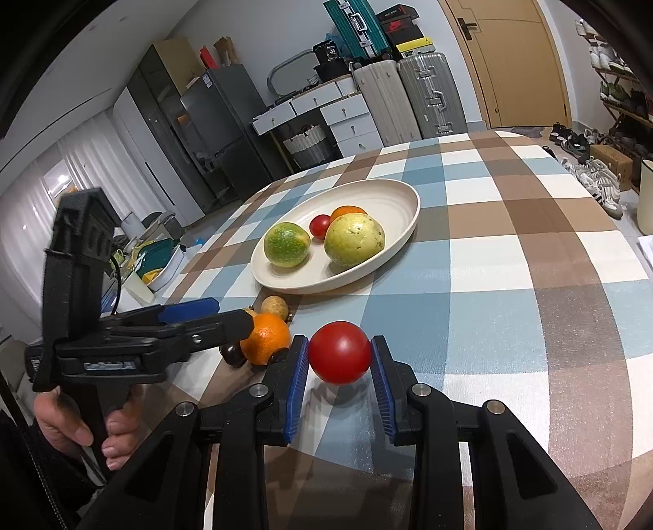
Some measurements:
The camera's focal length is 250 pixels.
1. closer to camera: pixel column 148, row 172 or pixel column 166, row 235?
Pixel column 166, row 235
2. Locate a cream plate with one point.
column 391, row 195
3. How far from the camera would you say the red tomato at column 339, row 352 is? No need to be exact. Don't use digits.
Twelve centimetres
